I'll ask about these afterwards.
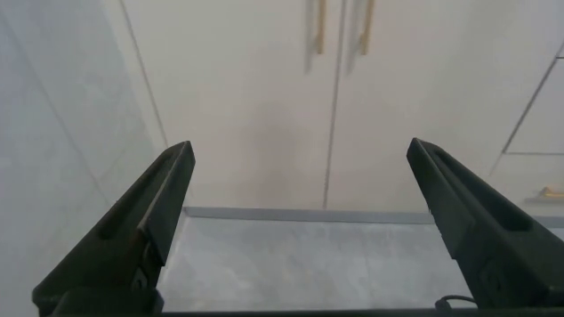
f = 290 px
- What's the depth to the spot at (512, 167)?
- ~28.0 in
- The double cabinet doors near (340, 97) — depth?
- ~24.2 in
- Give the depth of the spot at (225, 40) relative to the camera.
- ~21.4 in
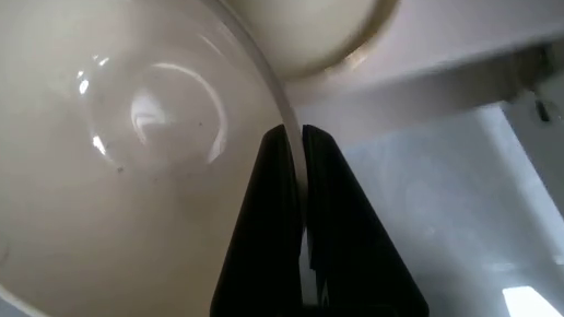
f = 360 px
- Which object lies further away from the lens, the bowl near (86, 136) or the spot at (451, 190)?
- the spot at (451, 190)
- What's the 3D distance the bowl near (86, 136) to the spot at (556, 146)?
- ~17.3 in
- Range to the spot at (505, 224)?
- ~23.4 in
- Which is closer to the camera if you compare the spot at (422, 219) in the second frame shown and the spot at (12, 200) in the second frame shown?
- the spot at (12, 200) in the second frame shown
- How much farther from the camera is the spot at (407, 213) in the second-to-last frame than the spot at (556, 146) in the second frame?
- 18.1 in
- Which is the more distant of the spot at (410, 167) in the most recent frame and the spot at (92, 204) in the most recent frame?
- the spot at (410, 167) in the most recent frame
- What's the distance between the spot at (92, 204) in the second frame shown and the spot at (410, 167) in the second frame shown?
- ~22.0 in
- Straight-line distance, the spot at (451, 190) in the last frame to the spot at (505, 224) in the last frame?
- ~3.7 in
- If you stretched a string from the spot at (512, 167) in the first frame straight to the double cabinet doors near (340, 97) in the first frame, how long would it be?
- ~19.0 in
